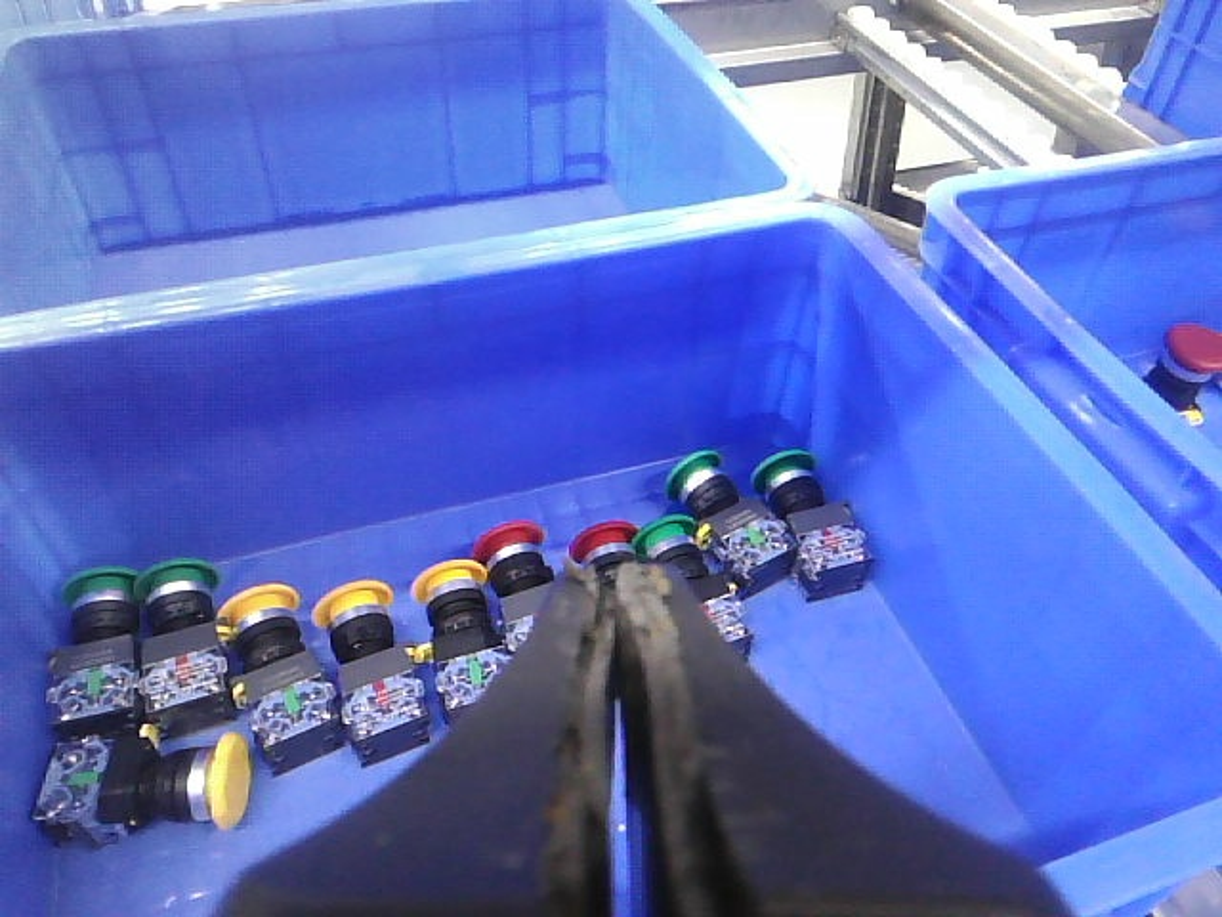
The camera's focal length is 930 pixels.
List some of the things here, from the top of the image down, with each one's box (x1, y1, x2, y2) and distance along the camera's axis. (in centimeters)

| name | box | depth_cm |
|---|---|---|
| blue plastic bin | [0, 0, 806, 315] | 66.1 |
| blue plastic bin | [922, 141, 1222, 585] | 56.3 |
| blue plastic bin | [0, 206, 1222, 917] | 38.8 |

